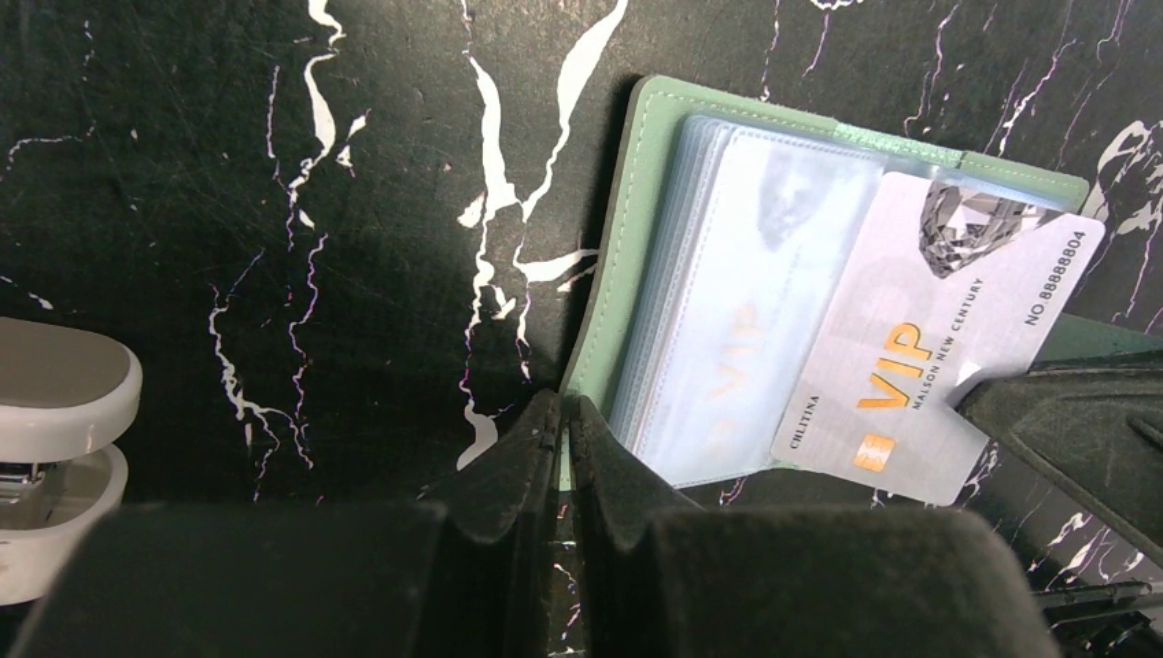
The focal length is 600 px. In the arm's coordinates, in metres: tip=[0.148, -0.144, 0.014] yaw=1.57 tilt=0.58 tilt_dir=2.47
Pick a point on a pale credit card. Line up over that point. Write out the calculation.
Pale credit card: at (967, 261)
Where the gripper would land: (558, 401)
Gap right in the picture ≈ 0.098 m
Gap up in the picture ≈ 0.035 m
Picture right, in the arm's axes = (cos(yaw), sin(yaw)) = (cos(1.57), sin(1.57)) = (0.001, 1.000)
Picture up, in the arm's axes = (-sin(yaw), cos(yaw)) = (-1.000, 0.001)
Move = gap right × picture right + gap up × picture up = 0.098 × (0.001, 1.000) + 0.035 × (-1.000, 0.001) = (-0.035, 0.098) m
New position = tip + move = (0.148, -0.144) + (-0.035, 0.098) = (0.113, -0.046) m
Distance to move = √((-0.035)² + 0.098²) = 0.104 m
Lined up already (within 0.02 m)? 0.104 ≥ 0.02, so no
